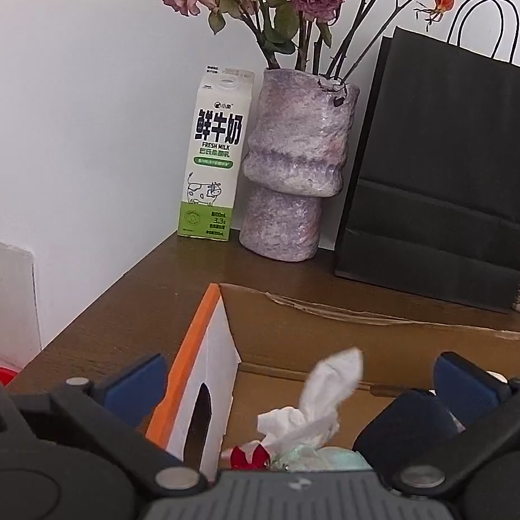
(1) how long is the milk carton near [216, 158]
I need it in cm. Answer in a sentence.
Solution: The maximum extent of the milk carton near [216, 158] is roughly 23.1 cm.
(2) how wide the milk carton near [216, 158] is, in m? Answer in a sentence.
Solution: A grasp on the milk carton near [216, 158] requires a jaw opening of about 0.070 m.
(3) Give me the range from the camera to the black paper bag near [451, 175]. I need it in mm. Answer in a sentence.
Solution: The camera sees the black paper bag near [451, 175] at a depth of 493 mm.
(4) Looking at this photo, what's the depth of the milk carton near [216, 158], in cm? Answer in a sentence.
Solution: The estimated depth of the milk carton near [216, 158] from the camera is 52.8 cm.
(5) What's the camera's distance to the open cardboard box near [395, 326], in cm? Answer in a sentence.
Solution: The range from the camera to the open cardboard box near [395, 326] is 30.4 cm.
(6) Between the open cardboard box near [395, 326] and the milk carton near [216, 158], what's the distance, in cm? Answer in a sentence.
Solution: The segment joining the open cardboard box near [395, 326] and the milk carton near [216, 158] has a length of 33.8 cm.
